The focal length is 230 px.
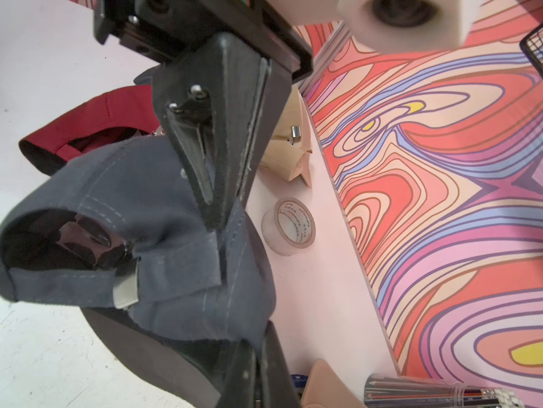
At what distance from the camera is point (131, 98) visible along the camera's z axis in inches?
11.88

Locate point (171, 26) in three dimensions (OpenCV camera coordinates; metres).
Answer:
(-0.041, -0.067, 0.090)

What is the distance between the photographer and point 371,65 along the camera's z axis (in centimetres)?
60.6

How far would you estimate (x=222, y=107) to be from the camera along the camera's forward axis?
0.100 metres

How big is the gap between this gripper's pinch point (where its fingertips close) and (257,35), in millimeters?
125

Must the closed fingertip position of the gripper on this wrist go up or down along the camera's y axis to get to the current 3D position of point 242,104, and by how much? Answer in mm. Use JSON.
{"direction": "up", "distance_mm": 94}

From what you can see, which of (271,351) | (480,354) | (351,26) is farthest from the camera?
(480,354)

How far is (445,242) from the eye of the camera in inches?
18.06

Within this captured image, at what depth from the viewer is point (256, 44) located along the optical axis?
10.7cm

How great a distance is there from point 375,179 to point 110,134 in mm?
554

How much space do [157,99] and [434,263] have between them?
54.5 cm

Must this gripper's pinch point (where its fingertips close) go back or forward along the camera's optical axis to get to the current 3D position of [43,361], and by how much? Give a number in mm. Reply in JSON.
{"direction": "forward", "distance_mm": 128}

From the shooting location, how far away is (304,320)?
0.410 m

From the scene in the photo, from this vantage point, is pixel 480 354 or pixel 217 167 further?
pixel 480 354

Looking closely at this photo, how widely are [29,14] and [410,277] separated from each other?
2.807ft

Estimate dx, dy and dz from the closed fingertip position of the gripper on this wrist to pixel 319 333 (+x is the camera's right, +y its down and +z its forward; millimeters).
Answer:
(90, 166, 321)

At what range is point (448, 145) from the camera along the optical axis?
46.3 cm

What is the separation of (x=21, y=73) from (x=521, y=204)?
80.1 cm

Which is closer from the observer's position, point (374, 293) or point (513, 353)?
point (513, 353)

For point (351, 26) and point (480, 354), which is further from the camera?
point (480, 354)

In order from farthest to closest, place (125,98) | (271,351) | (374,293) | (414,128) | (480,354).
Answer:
1. (374,293)
2. (414,128)
3. (480,354)
4. (125,98)
5. (271,351)

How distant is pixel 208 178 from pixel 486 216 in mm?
500

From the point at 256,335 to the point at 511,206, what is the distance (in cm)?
50.3

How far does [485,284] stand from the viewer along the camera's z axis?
0.409m

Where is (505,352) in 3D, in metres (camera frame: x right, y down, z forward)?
(0.374, 0.221, 0.385)

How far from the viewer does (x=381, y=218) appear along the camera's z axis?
1.846ft

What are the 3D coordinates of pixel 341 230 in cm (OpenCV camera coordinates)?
(17.3, 6.2, 57.8)
